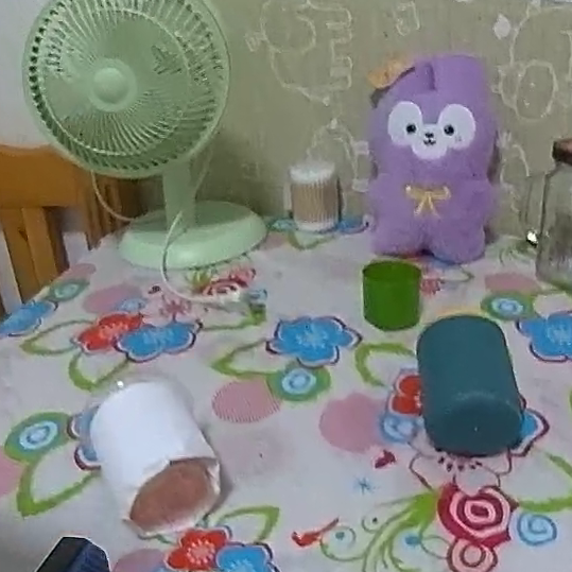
Input: Is the purple plush toy narrow enough for the fingers, given they open to 10 centimeters? Return a boolean.
Output: False
Input: Which side of the image would the purple plush toy move toward on its way to the green fan, the left or the right?
Output: Left.
